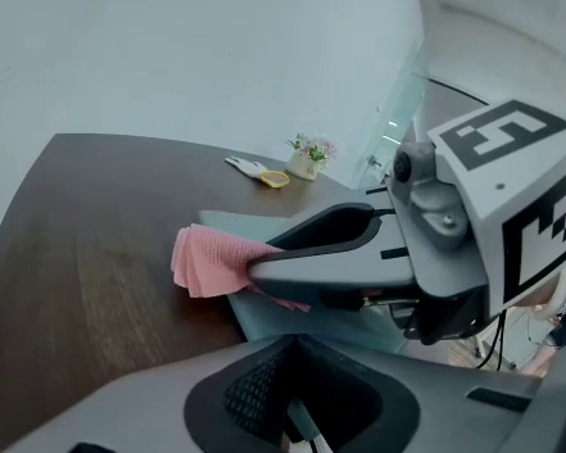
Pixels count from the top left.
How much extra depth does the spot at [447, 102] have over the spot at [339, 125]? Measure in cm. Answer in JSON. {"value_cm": 79.6}
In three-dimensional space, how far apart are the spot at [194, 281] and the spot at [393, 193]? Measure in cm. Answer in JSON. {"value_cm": 14.1}
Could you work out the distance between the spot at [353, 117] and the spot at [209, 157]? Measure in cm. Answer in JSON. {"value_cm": 118.3}
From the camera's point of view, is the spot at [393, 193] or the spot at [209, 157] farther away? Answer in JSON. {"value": "spot at [209, 157]"}
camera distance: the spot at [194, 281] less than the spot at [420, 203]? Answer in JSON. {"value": false}
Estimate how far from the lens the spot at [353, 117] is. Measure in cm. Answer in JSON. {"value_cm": 125.9}
